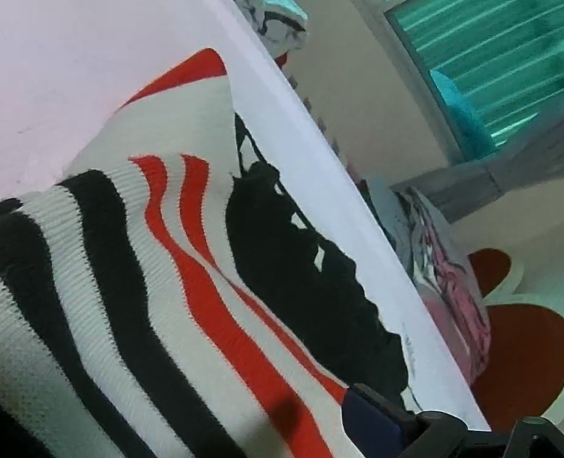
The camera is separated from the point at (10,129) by 0.14 m.
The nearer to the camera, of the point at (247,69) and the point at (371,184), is the point at (247,69).
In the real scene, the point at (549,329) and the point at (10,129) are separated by 1.72 m, point to point.
